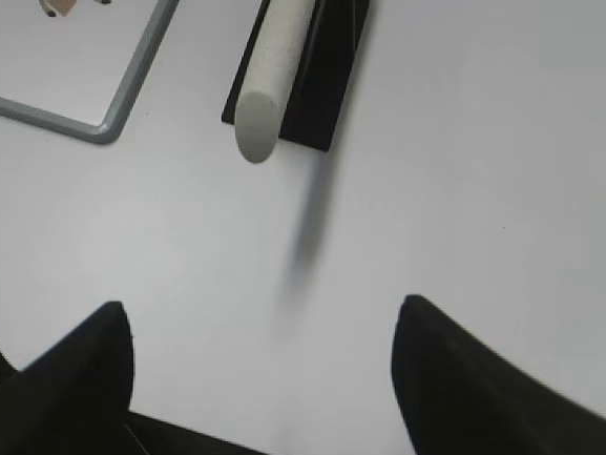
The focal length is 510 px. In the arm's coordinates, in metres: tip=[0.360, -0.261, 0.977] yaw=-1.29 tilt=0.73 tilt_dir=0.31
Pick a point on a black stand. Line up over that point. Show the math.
Black stand: pixel (336, 26)
Spot straight below the gripper: (270, 374)
Offset right in the picture ≈ 0.047 m
Offset up in the picture ≈ 0.224 m
Picture right, in the arm's axes = (cos(yaw), sin(yaw)) = (cos(-1.29), sin(-1.29)) = (0.277, -0.961)
Picture up, in the arm's axes = (-sin(yaw), cos(yaw)) = (0.961, 0.277)
Move = offset right × picture right + offset up × picture up = 0.047 × (0.277, -0.961) + 0.224 × (0.961, 0.277) = (0.228, 0.017) m
New position = tip + move = (0.360, -0.261) + (0.228, 0.017) = (0.588, -0.244) m
Distance to move = √(0.228² + 0.017²) = 0.229 m
Lined up to begin with (within 0.02 m)? 0.229 ≥ 0.02, so no
